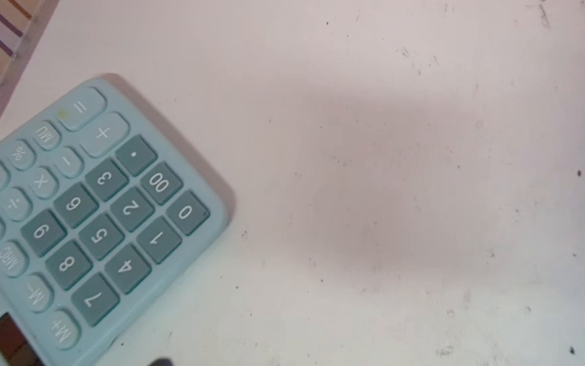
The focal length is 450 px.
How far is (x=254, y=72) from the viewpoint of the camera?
272mm

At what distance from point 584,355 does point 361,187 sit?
5.08 inches

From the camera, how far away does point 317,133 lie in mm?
251

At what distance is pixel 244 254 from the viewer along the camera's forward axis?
0.245 meters

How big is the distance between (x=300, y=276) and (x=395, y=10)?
0.154 meters

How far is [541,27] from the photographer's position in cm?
23.1

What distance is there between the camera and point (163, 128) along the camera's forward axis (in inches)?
10.89

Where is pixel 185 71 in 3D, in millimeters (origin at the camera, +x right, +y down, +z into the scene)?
(-61, -64, 284)

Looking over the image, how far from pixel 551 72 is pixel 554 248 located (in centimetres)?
9.3

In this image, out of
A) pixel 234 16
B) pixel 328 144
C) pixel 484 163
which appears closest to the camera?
pixel 484 163

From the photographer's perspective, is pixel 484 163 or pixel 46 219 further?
pixel 46 219

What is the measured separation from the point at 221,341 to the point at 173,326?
2.5 cm

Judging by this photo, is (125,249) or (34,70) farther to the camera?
(34,70)

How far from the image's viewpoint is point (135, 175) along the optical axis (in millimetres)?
254

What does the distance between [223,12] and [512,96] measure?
184 millimetres

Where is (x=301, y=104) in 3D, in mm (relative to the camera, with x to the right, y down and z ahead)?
(7, -43, 259)

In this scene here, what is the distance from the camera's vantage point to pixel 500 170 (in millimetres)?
218

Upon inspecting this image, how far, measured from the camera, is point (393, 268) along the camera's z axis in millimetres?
222

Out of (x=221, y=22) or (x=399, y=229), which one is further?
(x=221, y=22)

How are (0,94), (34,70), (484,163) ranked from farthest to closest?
(0,94) → (34,70) → (484,163)

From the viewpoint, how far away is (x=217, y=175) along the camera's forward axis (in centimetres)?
26.0

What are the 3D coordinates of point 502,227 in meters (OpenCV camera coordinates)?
(0.106, 0.022, 0.211)

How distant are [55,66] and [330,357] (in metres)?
0.232
